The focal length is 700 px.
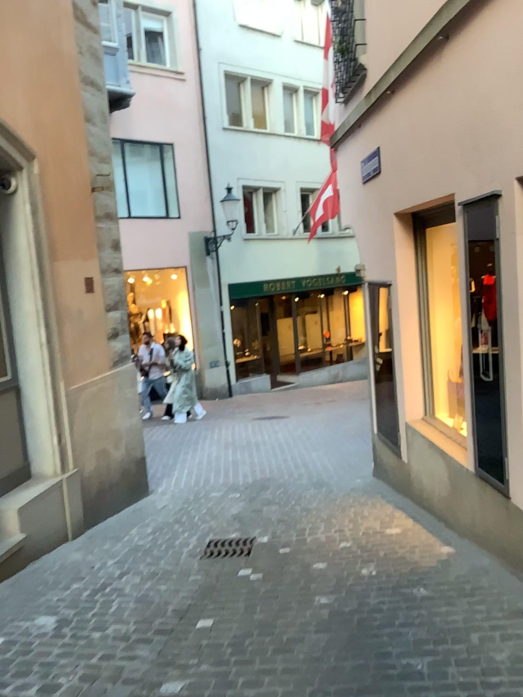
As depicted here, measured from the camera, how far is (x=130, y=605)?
3.82 meters

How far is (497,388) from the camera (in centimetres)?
418

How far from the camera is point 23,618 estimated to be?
3675 millimetres

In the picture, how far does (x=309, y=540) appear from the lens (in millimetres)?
4789

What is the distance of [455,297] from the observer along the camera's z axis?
14.3ft

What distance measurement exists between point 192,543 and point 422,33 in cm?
375

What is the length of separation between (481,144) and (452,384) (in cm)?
158

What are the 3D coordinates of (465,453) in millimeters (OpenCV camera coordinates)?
(1331, 683, 4524)

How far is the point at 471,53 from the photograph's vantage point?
12.6 ft

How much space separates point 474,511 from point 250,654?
2002 millimetres

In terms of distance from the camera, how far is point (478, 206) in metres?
4.14

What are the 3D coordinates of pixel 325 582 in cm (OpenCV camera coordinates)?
(36, 133, 394)

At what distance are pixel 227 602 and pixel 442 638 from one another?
1.24 meters

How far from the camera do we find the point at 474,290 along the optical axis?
4219 millimetres

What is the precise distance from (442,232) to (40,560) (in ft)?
11.6

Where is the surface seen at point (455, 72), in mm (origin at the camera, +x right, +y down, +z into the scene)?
(1148, -1628, 4111)

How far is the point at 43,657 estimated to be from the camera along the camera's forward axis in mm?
3184
